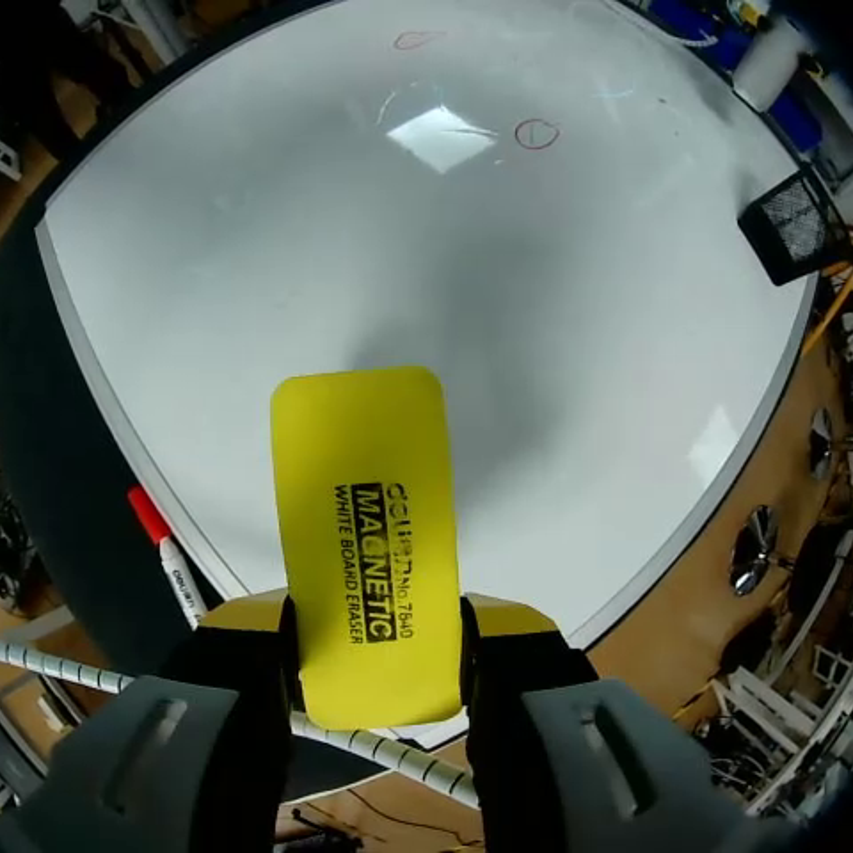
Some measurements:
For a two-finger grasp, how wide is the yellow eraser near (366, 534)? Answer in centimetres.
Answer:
roughly 4.6 centimeters
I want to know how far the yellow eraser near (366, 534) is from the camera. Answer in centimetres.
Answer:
roughly 9.5 centimeters
